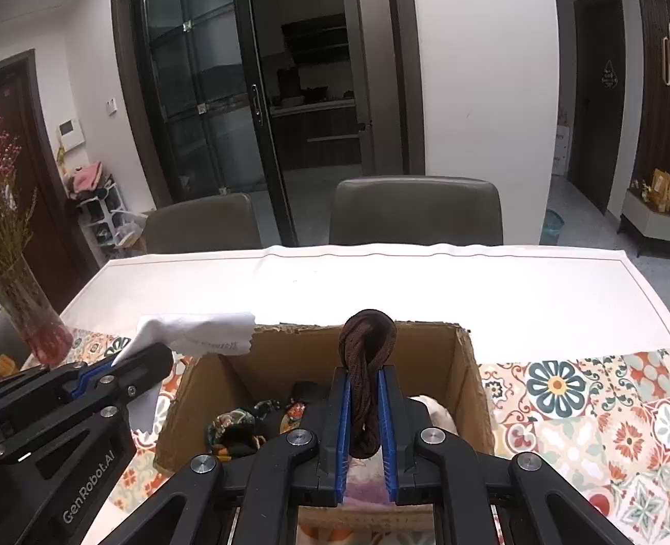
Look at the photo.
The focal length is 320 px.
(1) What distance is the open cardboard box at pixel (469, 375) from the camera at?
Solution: 21.5 cm
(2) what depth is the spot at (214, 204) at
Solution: 74.4 cm
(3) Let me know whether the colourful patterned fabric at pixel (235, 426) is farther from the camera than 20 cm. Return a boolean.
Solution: true
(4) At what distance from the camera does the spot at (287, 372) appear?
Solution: 30.8 cm
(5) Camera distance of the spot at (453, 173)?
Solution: 128.9 cm
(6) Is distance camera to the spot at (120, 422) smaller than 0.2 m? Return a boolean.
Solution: true
